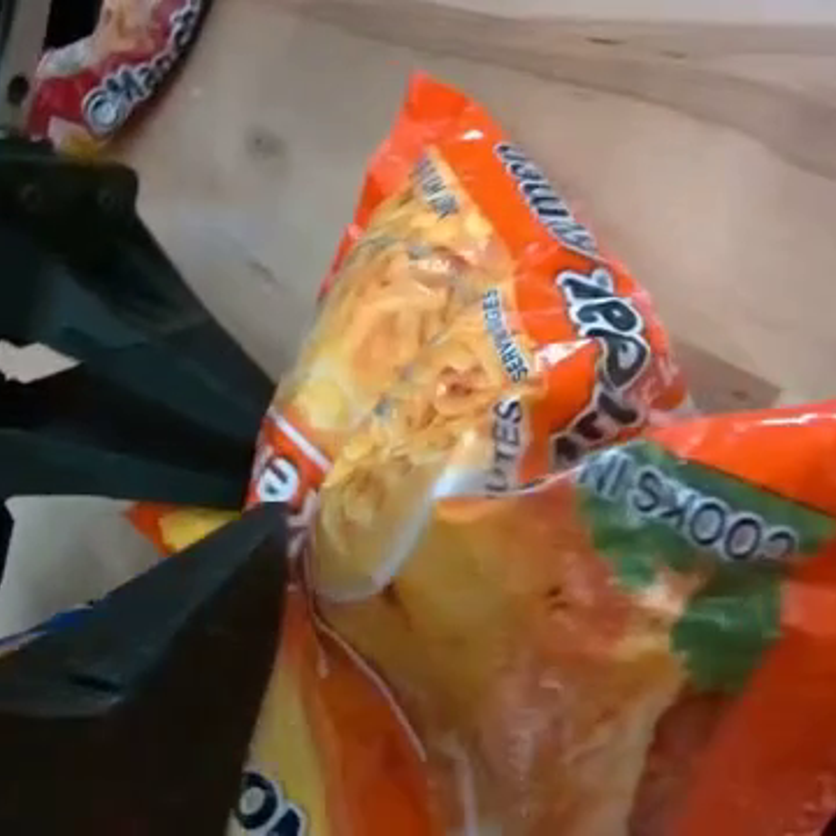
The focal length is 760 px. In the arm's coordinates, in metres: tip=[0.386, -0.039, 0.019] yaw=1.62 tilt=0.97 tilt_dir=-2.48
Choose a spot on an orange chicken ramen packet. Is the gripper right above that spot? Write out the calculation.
Orange chicken ramen packet: at (609, 572)
Where the gripper would land: (499, 548)
Error right in the image ≈ 0.028 m
Error up in the image ≈ -0.009 m
Image right, in the arm's axes = (cos(yaw), sin(yaw)) = (cos(1.62), sin(1.62)) = (-0.049, 0.999)
Image up, in the arm's axes = (-sin(yaw), cos(yaw)) = (-0.999, -0.049)
Move = error right * image right + error up * image up = 0.028 * (-0.049, 0.999) + (-0.009) * (-0.999, -0.049) = (0.008, 0.028) m
Target = tip + move = (0.386, -0.039) + (0.008, 0.028) = (0.394, -0.011) m
Distance to move = sqrt(0.008^2 + 0.028^2) = 0.029 m
Lined up (within 0.02 m)? 0.029 >= 0.02, so no
